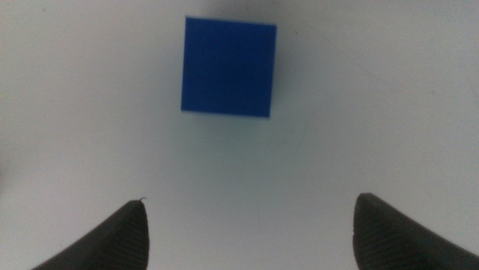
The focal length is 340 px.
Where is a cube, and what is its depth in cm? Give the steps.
Pixel: (230, 66)
Edges: (223, 114), (231, 21)
Size in the image = sqrt((231 - 223)^2 + (114 - 21)^2) = 93 px
True size ≈ 4.9 cm
Distance = focal length * true size / size in the image = 340 * 4.9 / 93 = 17.9 cm
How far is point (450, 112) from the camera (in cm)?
23.9
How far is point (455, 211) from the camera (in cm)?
24.6
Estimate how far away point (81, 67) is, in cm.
23.2
